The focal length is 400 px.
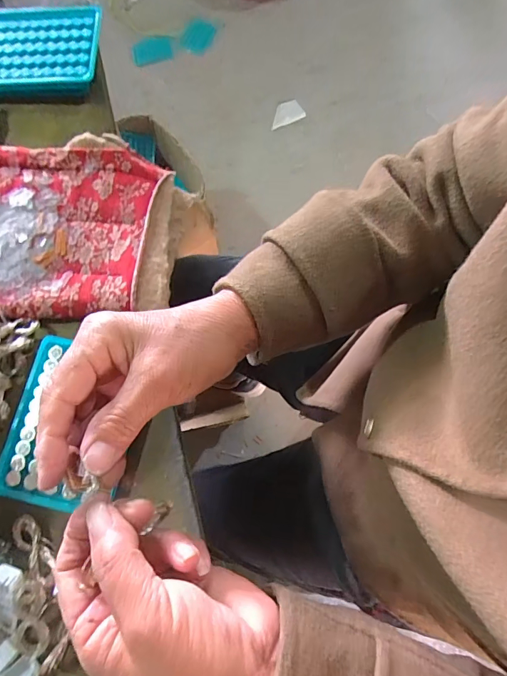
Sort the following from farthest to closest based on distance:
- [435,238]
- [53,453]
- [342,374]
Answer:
[342,374]
[435,238]
[53,453]

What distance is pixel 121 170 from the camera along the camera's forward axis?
1.237ft

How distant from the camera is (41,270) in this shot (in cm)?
35.1

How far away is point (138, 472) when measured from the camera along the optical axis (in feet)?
1.032

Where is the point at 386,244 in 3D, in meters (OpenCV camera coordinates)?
(0.087, -0.060, 0.269)

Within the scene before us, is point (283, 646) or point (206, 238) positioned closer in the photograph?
point (283, 646)

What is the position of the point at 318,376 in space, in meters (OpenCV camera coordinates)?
(0.069, 0.043, 0.430)

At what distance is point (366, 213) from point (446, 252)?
6.1cm

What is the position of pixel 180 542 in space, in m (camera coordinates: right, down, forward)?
(-0.037, 0.103, 0.193)

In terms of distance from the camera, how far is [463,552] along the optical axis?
18.0 centimetres

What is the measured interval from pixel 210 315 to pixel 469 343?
0.447 feet

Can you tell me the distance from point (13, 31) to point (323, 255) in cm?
42.1

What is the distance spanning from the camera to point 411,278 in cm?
28.9

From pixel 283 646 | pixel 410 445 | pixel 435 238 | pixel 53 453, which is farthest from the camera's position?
pixel 435 238

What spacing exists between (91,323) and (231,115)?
4.354 feet

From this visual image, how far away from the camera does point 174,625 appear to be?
157 mm

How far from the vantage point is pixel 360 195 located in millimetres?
299

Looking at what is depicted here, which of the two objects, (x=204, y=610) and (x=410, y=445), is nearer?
(x=204, y=610)

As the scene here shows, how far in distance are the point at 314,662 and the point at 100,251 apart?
0.333 m

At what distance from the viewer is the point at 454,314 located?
221 millimetres

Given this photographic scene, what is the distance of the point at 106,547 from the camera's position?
172mm

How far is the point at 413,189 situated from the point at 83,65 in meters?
0.344
